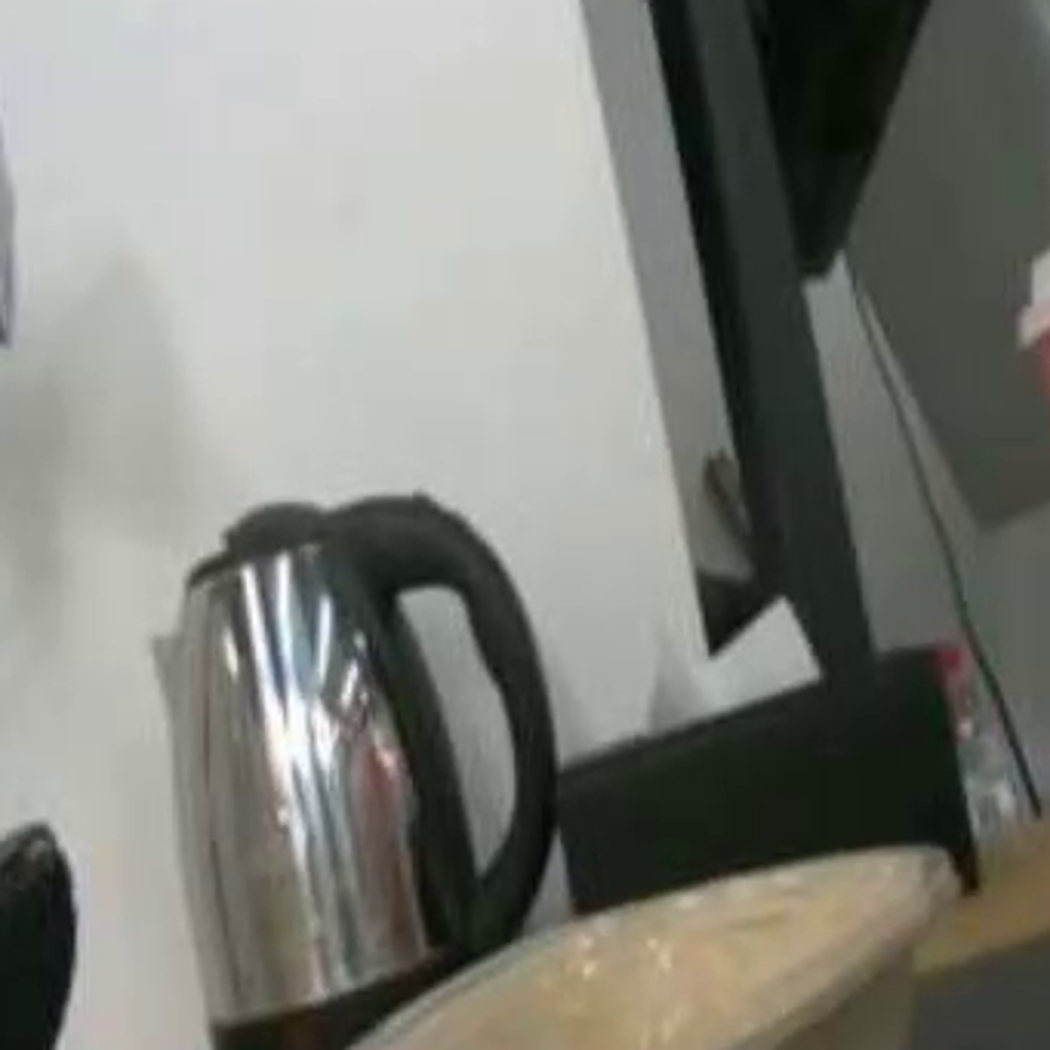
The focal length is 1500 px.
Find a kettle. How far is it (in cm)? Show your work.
Location: (340, 888)
Endpoints: (181, 827), (551, 784)
Size in pixels = √((551 − 181)² + (827 − 784)²) = 372 px
True size ≈ 19.3 cm
Distance from the camera = focal length × true size ÷ size in pixels = 1500 × 19.3 ÷ 372 = 77.8 cm
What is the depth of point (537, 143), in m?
0.89
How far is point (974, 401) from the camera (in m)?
2.06
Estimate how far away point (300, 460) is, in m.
0.91
